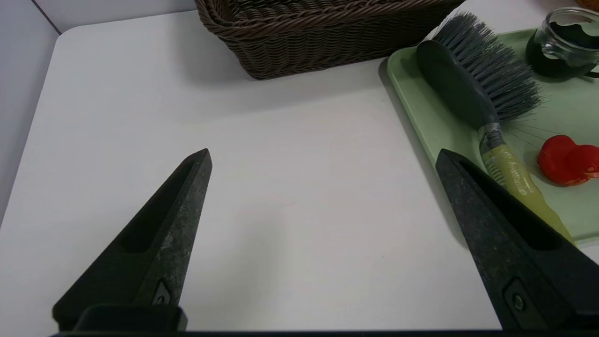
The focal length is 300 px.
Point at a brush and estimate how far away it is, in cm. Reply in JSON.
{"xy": [475, 71], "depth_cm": 31.1}
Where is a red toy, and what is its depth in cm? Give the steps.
Position in the image: (568, 160)
Edges: (562, 185), (576, 144)
Size in the image = √((576 - 562)² + (185 - 144)²) = 43 px
Real size ≈ 3.9 cm
Distance from the camera = focal length · real size / size in the image = 300 · 3.9 / 43 = 27.2 cm
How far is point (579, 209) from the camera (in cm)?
28.1
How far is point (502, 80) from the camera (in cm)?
30.6
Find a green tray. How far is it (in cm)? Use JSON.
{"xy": [566, 116], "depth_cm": 33.2}
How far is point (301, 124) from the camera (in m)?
0.341
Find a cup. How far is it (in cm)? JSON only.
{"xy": [562, 47], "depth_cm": 33.0}
